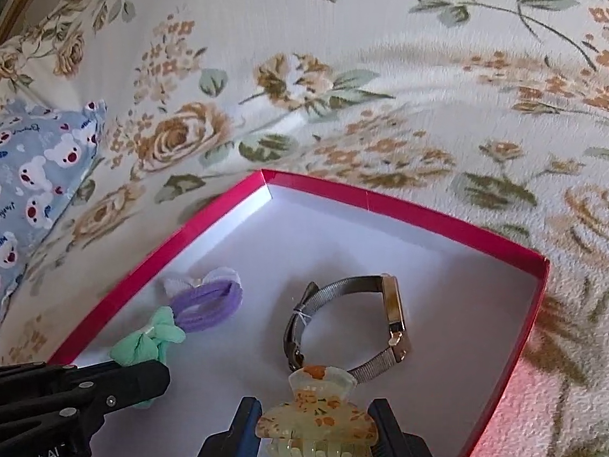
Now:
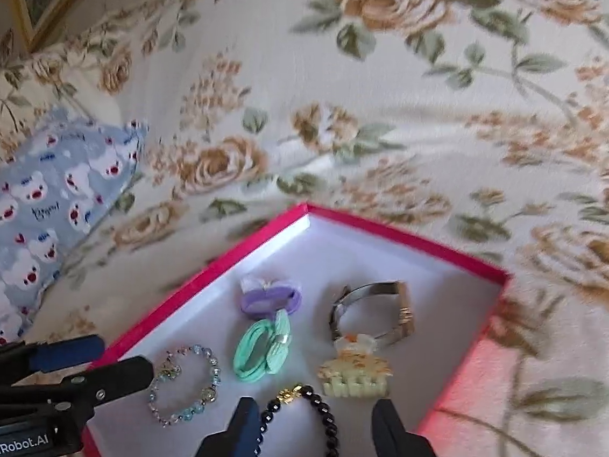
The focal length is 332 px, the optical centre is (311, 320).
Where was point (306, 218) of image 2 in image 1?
[267, 188]
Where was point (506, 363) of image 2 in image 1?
[543, 397]
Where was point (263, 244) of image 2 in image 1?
[211, 226]
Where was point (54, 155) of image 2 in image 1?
[7, 152]
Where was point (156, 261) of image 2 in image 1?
[104, 258]
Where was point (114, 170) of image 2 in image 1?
[72, 157]
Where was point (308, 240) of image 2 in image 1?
[269, 217]
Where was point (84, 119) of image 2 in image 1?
[42, 108]
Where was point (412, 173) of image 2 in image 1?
[403, 124]
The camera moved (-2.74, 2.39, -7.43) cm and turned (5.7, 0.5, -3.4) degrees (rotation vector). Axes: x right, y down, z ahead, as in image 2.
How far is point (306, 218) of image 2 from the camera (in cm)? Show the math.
Same point in image 1: (267, 188)
Lens distortion: too large to triangulate
Estimated depth ≈ 33.1 cm
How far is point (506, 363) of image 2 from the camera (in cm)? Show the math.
Same point in image 1: (543, 397)
Lens distortion: too large to triangulate
Estimated depth ≈ 18.9 cm
